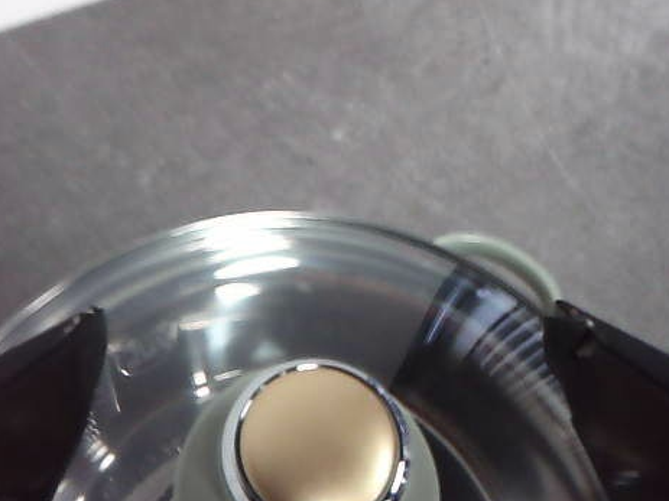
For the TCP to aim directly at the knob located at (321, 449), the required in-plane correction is 2 millimeters to the left and 44 millimeters down.
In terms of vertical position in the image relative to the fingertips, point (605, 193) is further up.
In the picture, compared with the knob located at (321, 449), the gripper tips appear higher.
